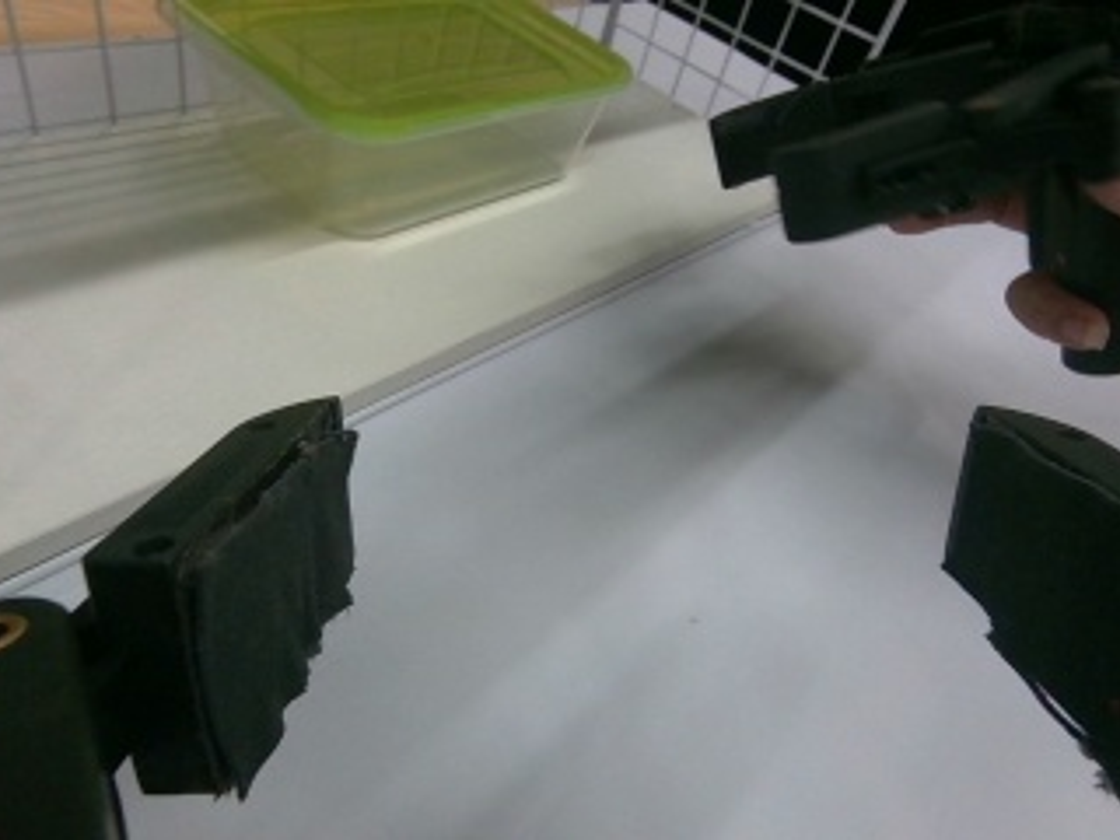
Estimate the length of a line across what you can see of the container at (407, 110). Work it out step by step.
True span ≈ 14.1 cm
Edge pixels: (222, 119), (593, 119)
Span in pixels = 593 - 222 = 371 px
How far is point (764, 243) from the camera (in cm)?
37.6
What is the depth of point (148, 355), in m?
0.205
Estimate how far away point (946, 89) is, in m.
0.223
